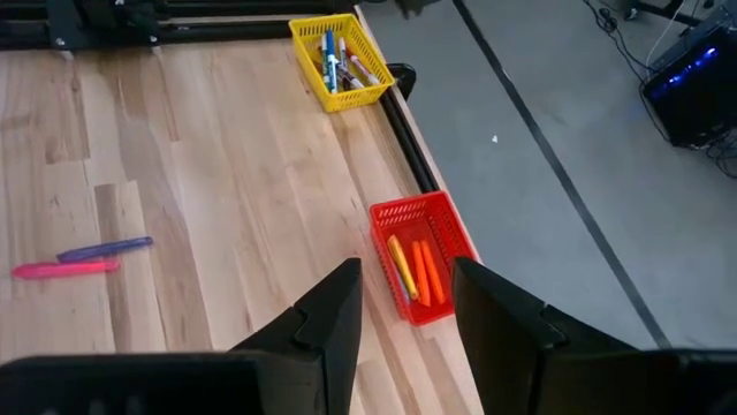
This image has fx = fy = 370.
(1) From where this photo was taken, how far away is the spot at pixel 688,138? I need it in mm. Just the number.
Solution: 2204
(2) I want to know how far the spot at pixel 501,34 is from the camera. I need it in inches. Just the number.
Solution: 88.6
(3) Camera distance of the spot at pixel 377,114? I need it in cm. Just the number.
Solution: 60.3
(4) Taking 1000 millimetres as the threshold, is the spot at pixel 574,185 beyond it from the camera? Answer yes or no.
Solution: yes
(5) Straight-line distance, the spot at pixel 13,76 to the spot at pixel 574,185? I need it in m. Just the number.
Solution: 2.015
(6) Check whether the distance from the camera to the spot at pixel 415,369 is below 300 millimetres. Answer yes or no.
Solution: no
